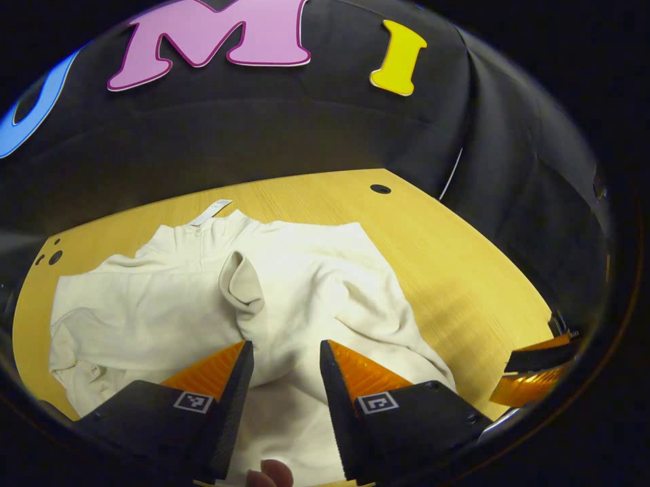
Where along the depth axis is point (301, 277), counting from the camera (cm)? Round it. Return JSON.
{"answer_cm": 27}
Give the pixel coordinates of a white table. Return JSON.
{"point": null}
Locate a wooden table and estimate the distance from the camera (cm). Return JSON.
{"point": [464, 270], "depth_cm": 33}
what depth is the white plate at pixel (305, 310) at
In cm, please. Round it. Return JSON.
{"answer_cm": null}
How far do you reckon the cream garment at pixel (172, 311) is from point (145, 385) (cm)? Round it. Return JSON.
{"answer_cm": 17}
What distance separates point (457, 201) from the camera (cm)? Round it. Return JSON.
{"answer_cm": 71}
